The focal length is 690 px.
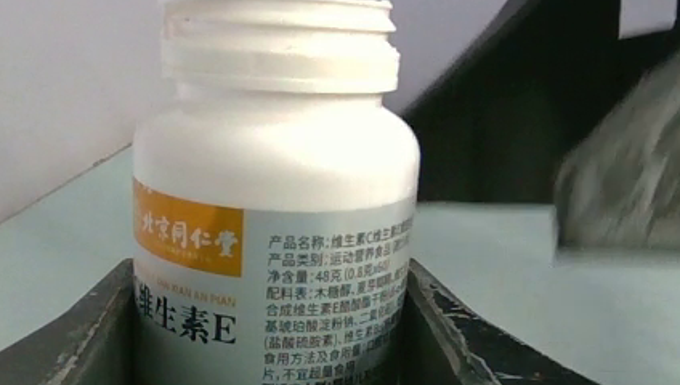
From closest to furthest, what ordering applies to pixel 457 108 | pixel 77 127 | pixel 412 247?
1. pixel 457 108
2. pixel 412 247
3. pixel 77 127

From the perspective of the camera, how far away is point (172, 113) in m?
0.11

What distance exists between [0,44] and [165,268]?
2.210 ft

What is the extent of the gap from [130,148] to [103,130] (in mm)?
40

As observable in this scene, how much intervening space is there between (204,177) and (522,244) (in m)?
0.64

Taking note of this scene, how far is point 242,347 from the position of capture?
0.10m

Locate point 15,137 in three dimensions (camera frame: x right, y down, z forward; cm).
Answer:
(-35.5, -6.1, 72.6)

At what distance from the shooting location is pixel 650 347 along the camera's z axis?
604 millimetres

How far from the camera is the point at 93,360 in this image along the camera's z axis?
0.308 feet

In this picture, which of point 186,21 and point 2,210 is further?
point 2,210

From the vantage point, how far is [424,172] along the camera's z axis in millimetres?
186

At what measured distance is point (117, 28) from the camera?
80.2 centimetres

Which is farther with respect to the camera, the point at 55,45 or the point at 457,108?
the point at 55,45

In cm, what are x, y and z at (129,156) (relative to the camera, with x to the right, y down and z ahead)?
(-26.2, -4.5, 83.8)

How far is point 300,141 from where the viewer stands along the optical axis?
0.10m

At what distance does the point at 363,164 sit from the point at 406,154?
0.01 meters

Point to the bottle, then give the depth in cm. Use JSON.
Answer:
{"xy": [273, 271], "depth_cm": 10.3}

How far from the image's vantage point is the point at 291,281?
103 millimetres
